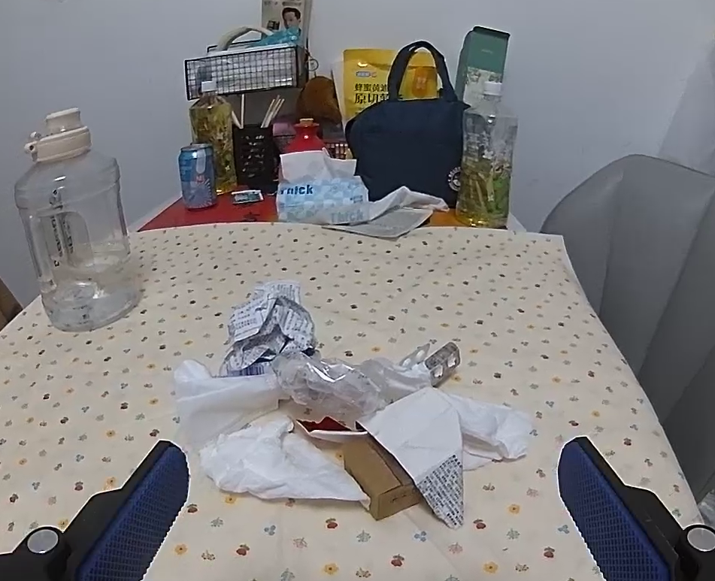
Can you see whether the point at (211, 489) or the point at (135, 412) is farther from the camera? the point at (135, 412)
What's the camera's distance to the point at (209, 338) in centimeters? 42.6 cm
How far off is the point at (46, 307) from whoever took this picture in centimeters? 42.6 cm
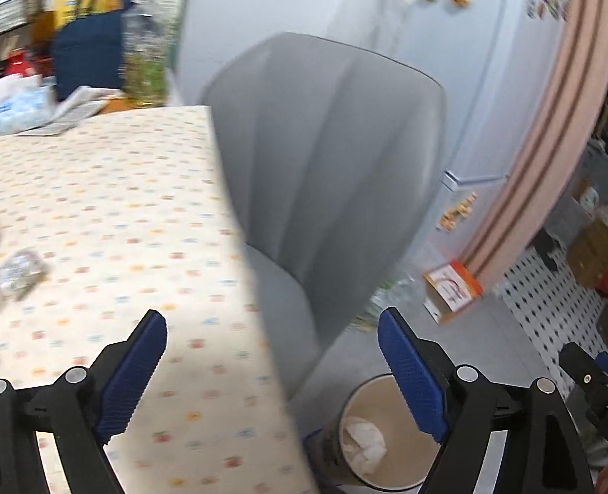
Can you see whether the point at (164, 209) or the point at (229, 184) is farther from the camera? the point at (229, 184)
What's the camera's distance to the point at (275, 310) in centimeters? 58.5 cm
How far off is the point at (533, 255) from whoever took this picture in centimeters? 177.2 cm
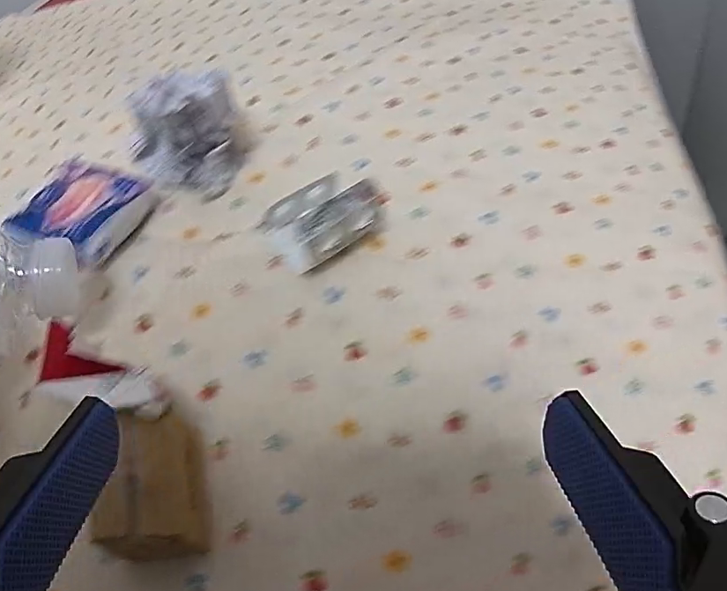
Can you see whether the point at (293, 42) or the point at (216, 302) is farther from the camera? the point at (293, 42)
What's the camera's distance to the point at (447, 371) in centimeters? 19.9 cm
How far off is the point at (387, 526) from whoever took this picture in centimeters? 16.3 cm
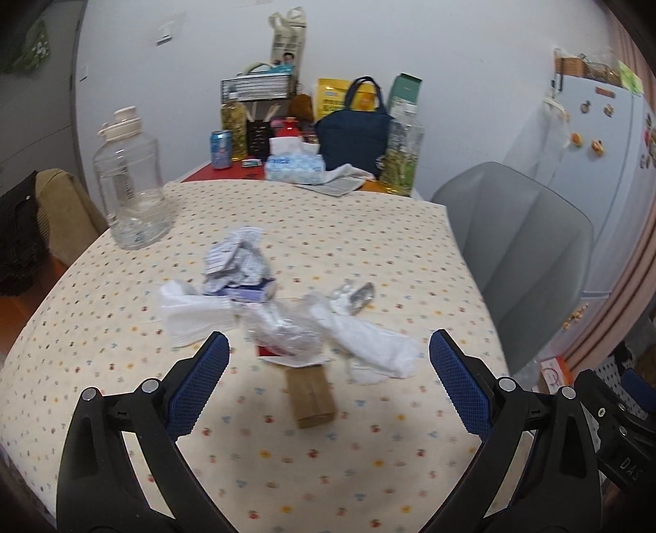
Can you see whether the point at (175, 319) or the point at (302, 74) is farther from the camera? the point at (302, 74)
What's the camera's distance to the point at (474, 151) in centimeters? 88.6 cm
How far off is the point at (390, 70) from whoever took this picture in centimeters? 73.1 cm
